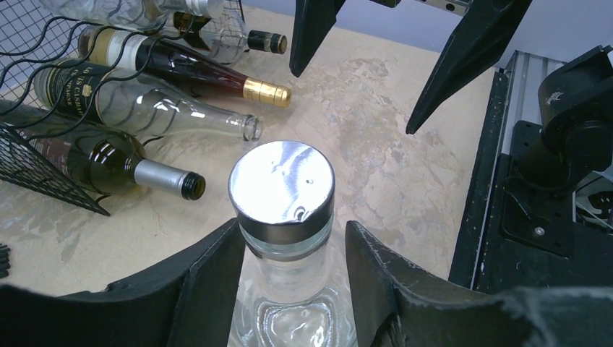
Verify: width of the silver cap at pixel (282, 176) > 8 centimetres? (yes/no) No.
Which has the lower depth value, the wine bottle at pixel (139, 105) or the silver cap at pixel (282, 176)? The silver cap is closer.
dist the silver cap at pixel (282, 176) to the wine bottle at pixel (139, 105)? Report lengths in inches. Around 13.7 inches.
